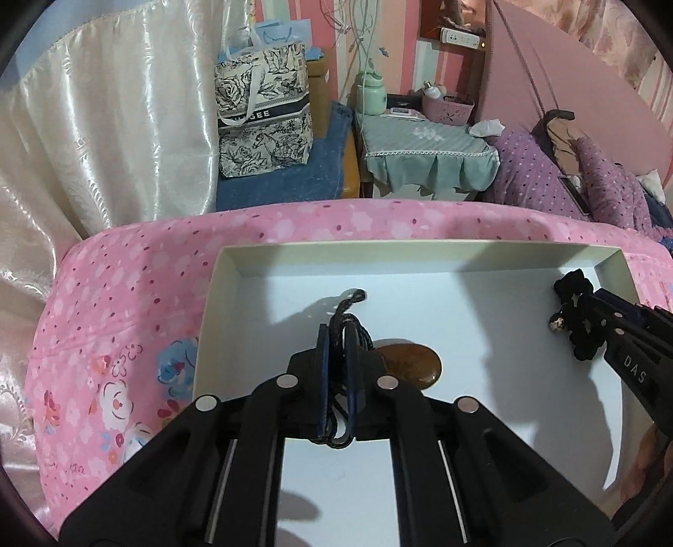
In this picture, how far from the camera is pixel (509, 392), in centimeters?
11.9
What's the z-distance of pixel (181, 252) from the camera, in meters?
0.174
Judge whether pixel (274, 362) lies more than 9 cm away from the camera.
yes
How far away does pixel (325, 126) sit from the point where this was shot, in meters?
0.745
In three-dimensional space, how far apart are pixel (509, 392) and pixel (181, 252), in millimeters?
247
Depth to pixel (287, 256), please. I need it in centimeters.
14.4
